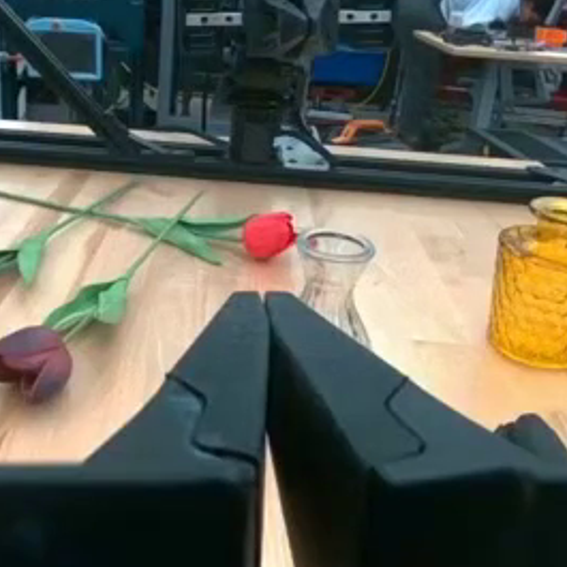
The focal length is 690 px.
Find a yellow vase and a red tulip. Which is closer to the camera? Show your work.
Yellow vase: at (559, 268), depth ≈ 42.2 cm
Red tulip: at (26, 360), depth ≈ 37.3 cm
Depths: 37.3 < 42.2
Answer: red tulip
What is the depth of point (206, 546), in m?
0.04
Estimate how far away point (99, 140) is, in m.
0.80
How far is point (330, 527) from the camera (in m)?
0.07
